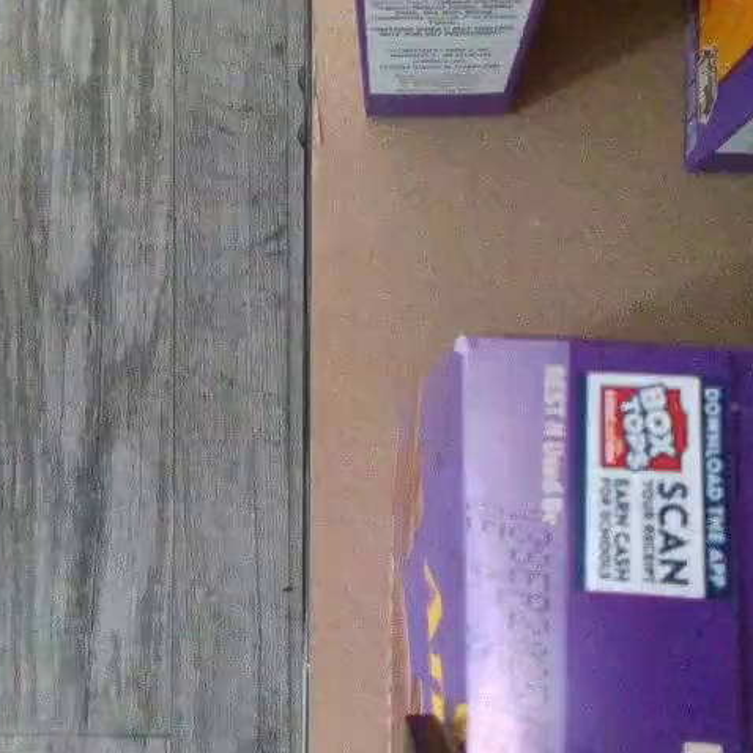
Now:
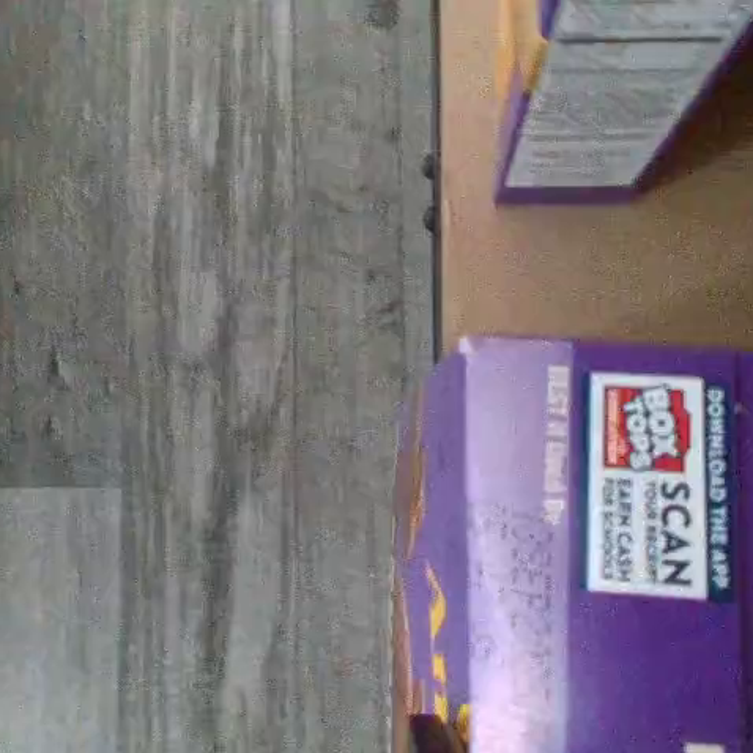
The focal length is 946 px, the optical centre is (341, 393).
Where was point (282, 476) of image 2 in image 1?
[160, 413]
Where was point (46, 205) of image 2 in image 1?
out of view
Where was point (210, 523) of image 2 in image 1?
[82, 462]
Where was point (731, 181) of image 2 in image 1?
[613, 94]
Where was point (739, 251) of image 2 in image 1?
[620, 168]
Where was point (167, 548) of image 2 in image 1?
[38, 489]
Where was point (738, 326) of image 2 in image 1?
[617, 249]
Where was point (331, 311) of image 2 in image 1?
[212, 238]
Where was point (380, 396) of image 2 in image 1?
[263, 329]
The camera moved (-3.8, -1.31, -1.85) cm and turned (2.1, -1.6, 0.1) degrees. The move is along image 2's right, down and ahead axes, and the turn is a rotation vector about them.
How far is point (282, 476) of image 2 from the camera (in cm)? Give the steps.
In image 1: (160, 413)
Lens distortion: small
With the camera's turn undone = (160, 413) rotated by (-2.1, 1.6, -0.1) degrees = (187, 448)
Shift in x = 187 − 282 = -95 px
Pixels from centre = 187 − 341 = -154 px
Depth = (focal length × move right − pixels from centre × move ahead) ÷ shift = (946 × (-3.8) − (-154) × (-1.85)) ÷ (-95) = (-3594.8 − 284.9) ÷ (-95) = -3879.7 ÷ (-95) = 40.8 cm
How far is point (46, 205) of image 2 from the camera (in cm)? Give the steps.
In image 1: out of view, so can't triangulate
Depth by eye ≈ 42.7 cm
